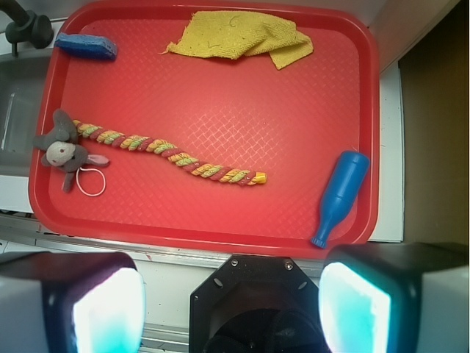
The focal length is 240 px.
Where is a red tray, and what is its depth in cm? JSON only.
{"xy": [220, 229], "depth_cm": 28.4}
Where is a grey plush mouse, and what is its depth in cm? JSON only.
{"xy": [64, 151], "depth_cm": 26.5}
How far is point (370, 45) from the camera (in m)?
0.28
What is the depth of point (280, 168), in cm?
28.7
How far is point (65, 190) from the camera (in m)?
0.30
